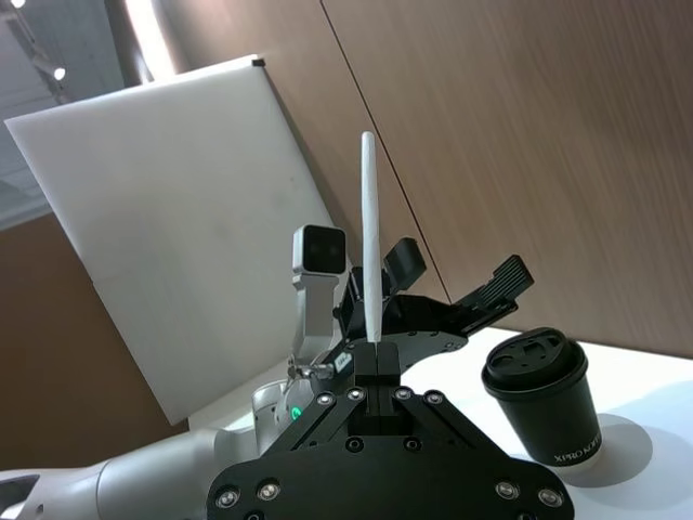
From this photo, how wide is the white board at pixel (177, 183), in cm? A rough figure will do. I'd estimate 53 centimetres.
